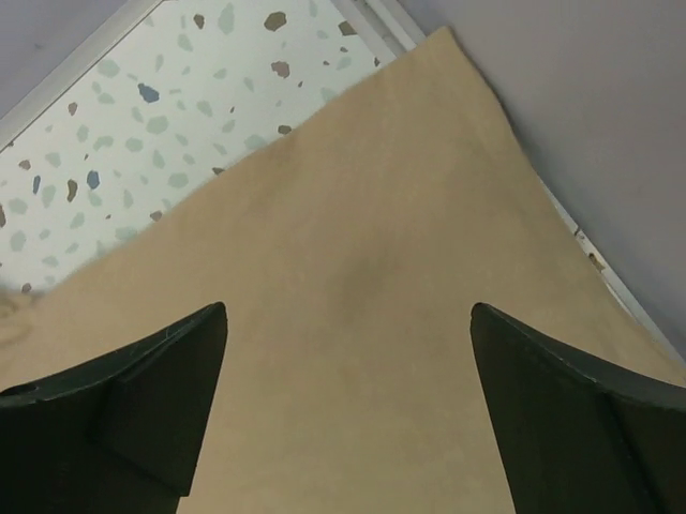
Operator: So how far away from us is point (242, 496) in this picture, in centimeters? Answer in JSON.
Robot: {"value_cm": 36.8}
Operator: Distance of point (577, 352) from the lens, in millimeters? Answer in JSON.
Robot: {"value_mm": 99}
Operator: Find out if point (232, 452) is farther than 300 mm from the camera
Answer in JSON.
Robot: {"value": true}
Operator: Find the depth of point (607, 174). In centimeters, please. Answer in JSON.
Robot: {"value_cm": 28.0}
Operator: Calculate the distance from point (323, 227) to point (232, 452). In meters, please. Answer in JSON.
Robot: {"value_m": 0.212}
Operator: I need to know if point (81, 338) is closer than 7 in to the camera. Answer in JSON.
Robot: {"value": false}
